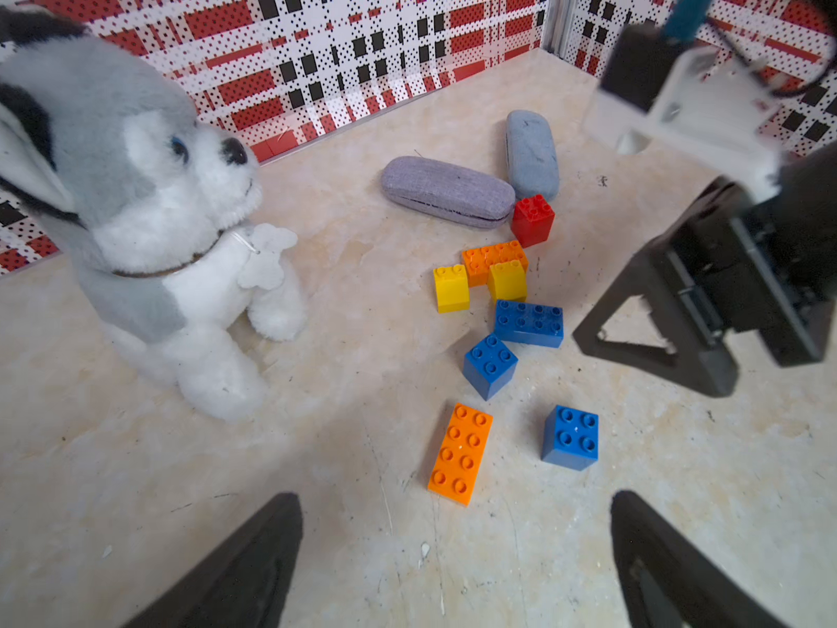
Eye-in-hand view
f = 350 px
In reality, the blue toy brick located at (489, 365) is 42 mm wide.
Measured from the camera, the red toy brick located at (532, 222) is 373 mm away.
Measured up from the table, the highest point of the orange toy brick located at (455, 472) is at 23 mm.
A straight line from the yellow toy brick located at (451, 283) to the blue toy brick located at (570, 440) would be 165 mm long.
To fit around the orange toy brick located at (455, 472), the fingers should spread 32 mm.
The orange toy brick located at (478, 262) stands 23 mm high.
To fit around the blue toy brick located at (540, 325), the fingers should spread 35 mm.
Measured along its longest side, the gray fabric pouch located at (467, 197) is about 154 mm.
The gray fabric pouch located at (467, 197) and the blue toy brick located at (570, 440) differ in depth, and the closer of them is the blue toy brick.
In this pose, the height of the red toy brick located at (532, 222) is 41 mm.
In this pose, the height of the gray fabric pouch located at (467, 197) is 40 mm.
